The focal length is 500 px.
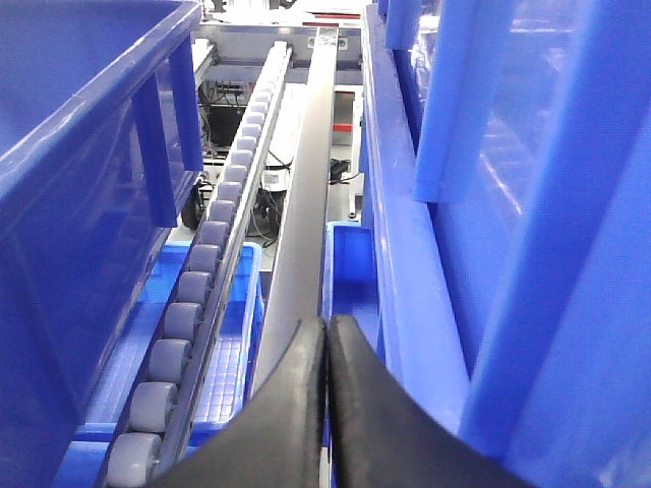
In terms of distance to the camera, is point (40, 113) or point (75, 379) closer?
point (75, 379)

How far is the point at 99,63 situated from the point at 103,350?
0.30 metres

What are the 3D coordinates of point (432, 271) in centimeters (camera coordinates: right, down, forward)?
(3.7, 1.5, 17.4)

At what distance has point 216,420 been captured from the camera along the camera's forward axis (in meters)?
0.84

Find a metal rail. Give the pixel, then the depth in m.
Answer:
[304, 203], 0.556 m

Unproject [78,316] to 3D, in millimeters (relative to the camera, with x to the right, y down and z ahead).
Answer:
(-138, 50, 285)

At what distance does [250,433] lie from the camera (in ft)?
0.23

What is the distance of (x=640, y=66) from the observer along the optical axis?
0.292ft

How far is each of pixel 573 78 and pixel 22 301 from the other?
0.24 metres

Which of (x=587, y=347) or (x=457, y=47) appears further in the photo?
(x=457, y=47)

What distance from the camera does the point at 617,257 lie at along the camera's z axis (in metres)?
0.10

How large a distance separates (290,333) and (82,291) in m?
0.12

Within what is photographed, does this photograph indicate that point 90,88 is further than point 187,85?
No

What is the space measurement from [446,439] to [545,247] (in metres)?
0.03

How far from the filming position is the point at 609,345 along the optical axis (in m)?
0.11

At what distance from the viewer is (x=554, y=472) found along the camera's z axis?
11.5 centimetres

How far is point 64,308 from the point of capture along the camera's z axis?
0.874 ft

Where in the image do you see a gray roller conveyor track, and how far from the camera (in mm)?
(197, 296), 394 mm

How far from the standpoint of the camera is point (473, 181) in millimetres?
167
